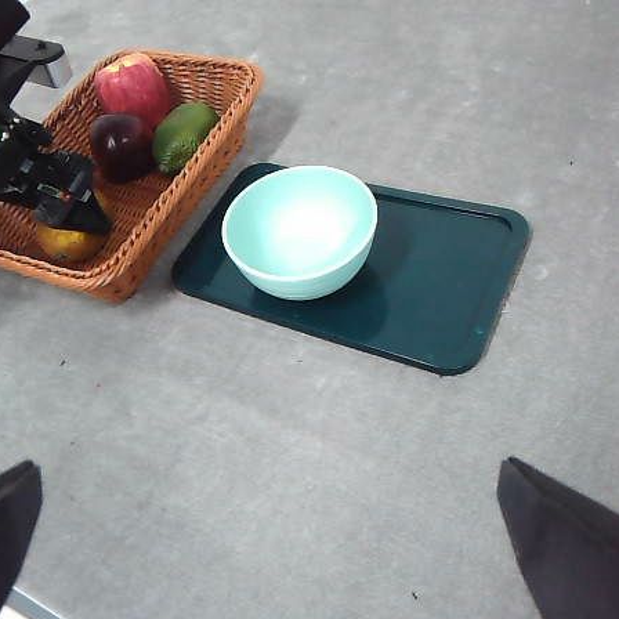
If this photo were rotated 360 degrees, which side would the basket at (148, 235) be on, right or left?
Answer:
left
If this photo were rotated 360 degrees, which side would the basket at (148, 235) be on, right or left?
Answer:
left
